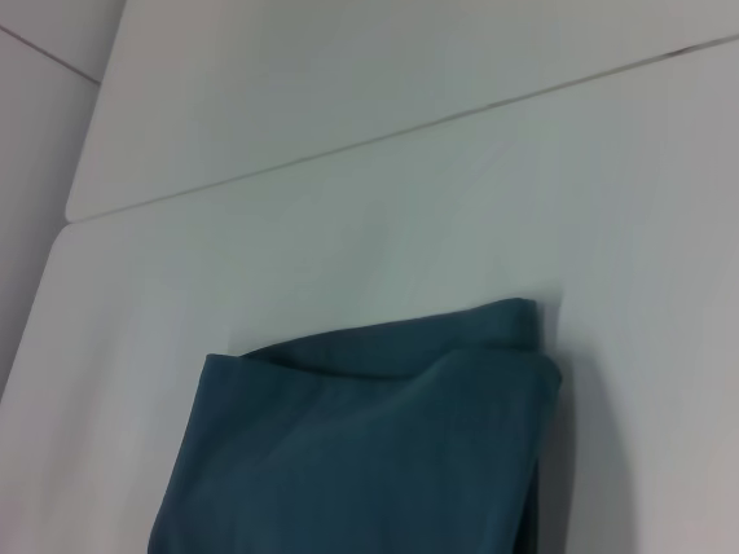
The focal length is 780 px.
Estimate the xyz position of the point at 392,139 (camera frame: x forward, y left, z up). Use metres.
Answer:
(0.543, -0.016, 0.095)

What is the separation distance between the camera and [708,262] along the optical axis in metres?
0.358

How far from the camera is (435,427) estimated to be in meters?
0.413

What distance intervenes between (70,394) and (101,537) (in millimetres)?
173

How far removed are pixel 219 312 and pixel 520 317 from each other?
0.285 meters

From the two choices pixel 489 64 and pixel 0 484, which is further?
pixel 0 484

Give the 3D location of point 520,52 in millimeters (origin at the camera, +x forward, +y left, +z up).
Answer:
(487, -93, 138)

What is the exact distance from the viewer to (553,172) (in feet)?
1.433

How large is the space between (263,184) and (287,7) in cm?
18.1

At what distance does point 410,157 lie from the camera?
0.524 m

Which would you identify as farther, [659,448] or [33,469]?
[33,469]

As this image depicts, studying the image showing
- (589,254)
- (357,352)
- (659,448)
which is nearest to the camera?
(659,448)

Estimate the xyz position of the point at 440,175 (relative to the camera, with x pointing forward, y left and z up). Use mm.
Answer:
(498, -45, 64)

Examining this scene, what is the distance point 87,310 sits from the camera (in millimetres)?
790

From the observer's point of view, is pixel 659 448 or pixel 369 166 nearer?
pixel 659 448

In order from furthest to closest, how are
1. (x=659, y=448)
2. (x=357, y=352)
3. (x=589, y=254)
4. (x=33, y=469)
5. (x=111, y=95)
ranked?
(x=111, y=95)
(x=33, y=469)
(x=357, y=352)
(x=589, y=254)
(x=659, y=448)

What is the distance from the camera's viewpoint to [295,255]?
0.575m

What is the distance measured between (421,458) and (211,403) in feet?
0.673

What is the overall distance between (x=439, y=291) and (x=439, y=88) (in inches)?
5.87

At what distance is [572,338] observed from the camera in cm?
39.2

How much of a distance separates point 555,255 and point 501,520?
0.141 metres

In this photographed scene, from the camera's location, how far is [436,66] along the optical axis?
538 millimetres

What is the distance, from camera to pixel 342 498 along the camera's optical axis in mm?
440
